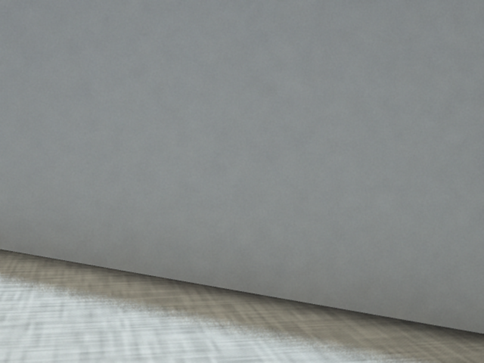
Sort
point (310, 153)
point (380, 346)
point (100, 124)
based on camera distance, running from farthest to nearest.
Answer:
point (100, 124), point (310, 153), point (380, 346)

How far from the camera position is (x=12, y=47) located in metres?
0.225

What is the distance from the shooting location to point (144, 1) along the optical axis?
7.56 inches

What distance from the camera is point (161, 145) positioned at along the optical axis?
0.191 meters

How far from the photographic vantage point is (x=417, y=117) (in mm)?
150

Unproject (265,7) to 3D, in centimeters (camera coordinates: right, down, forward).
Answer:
(0.6, -4.3, 17.0)

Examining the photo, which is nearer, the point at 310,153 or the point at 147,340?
the point at 147,340

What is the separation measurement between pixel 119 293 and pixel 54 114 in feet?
0.213

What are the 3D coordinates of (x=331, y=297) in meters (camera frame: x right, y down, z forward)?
(0.021, 0.027, 0.164)

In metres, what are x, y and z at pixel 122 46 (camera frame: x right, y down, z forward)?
(-0.034, -0.038, 0.198)

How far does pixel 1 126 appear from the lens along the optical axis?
0.757 feet

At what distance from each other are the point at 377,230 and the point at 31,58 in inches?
4.99

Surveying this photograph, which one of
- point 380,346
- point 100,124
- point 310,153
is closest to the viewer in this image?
point 380,346

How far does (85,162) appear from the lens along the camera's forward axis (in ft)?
0.685

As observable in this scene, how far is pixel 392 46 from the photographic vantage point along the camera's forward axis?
0.152m

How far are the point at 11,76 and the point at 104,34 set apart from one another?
0.144 ft

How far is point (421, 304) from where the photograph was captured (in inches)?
5.95

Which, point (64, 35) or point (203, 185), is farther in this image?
point (64, 35)

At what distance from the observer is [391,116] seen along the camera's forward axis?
0.501 feet

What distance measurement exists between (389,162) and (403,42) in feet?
0.085

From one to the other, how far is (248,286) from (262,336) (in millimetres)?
31
